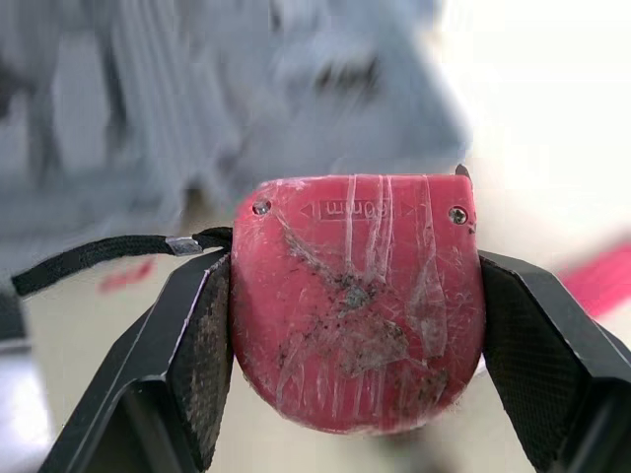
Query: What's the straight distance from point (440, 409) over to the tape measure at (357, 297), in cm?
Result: 2.8 centimetres
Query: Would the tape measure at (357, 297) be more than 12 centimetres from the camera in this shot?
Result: no
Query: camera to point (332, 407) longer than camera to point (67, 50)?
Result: no
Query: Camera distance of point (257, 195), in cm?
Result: 9.2 centimetres
